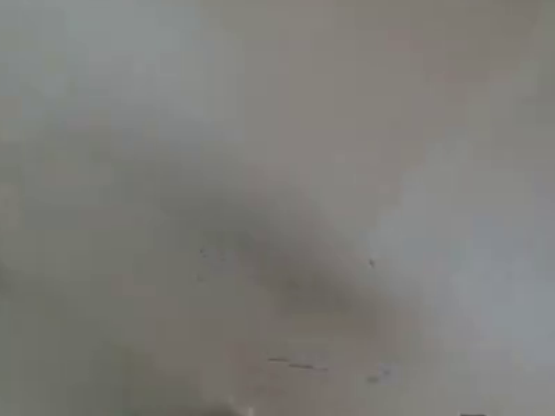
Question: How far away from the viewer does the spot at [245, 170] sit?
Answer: ~50.6 centimetres

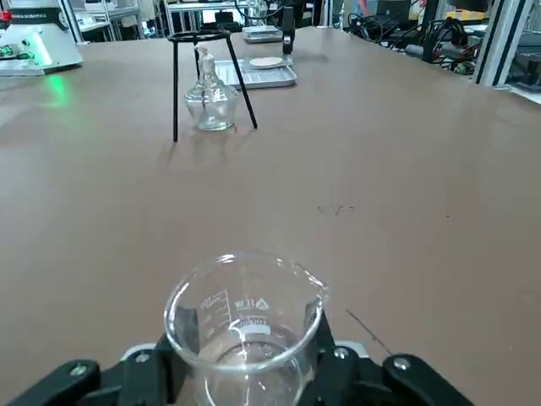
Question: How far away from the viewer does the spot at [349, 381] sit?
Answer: ~8.7 centimetres

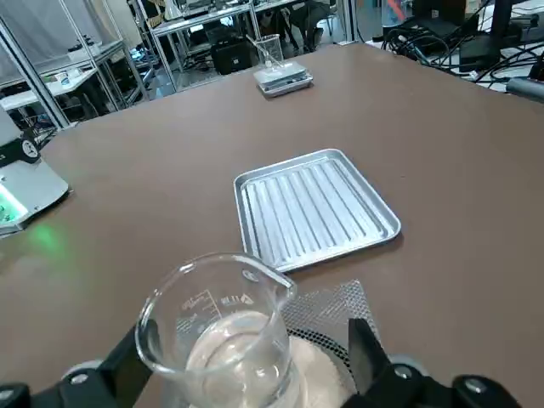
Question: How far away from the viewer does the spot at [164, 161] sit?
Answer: ~75.9 centimetres

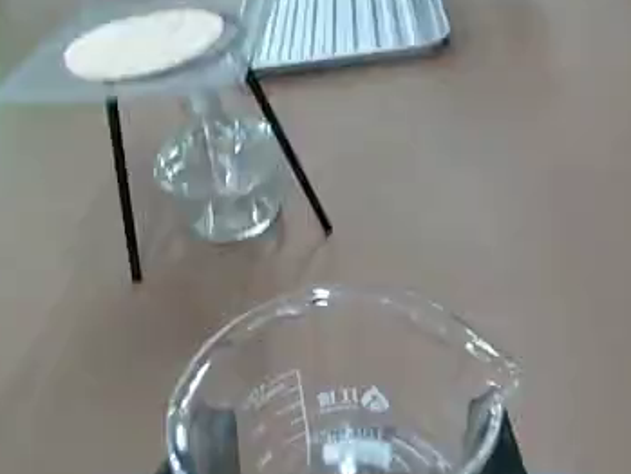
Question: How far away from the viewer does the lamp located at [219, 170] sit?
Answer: ~40.9 centimetres

